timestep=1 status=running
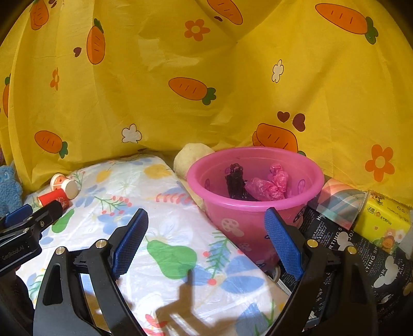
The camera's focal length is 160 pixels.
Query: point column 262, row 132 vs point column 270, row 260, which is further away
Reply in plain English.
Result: Point column 262, row 132.
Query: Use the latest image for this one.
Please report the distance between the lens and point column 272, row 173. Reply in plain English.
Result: Depth: 36.0 cm.
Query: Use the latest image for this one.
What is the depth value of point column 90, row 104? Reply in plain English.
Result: It's 33.1 cm away.
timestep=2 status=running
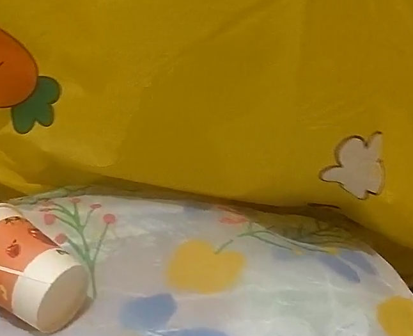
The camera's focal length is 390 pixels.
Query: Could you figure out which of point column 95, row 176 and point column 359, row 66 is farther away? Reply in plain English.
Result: Point column 95, row 176 sits farther back.
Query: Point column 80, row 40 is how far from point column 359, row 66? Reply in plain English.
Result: My estimate is 22.4 cm.
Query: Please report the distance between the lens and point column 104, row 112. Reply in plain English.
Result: Point column 104, row 112 sits about 33.8 cm away.
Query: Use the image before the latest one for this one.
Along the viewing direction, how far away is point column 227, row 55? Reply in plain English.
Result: Looks like 45.5 cm.
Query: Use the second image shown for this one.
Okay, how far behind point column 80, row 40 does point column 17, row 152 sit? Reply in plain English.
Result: Just about 5.6 cm.
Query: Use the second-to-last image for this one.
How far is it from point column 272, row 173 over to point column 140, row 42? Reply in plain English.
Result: I get 58.1 cm.
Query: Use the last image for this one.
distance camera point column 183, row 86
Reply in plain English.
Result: The camera is 30.1 cm from point column 183, row 86.
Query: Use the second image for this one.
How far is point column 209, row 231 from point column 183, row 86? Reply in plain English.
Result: Close to 12.9 cm.
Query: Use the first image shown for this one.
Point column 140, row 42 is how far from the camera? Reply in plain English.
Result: 37.8 cm or so.
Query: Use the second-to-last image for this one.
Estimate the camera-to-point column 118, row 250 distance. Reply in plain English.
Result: About 6.4 cm.
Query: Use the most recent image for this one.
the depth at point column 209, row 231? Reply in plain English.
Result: It's about 34.8 cm away.
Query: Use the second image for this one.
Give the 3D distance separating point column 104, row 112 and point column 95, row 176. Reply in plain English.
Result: Close to 6.9 cm.
